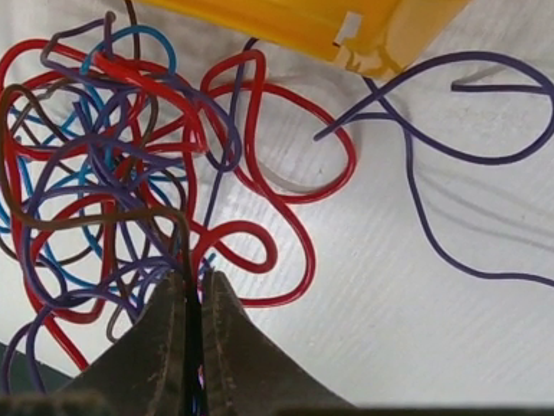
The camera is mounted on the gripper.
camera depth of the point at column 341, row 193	0.209 m
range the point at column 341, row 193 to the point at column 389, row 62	0.080 m
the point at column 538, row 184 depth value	0.191 m
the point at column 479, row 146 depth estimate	0.187 m
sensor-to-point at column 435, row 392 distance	0.260 m
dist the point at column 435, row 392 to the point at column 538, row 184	0.108 m
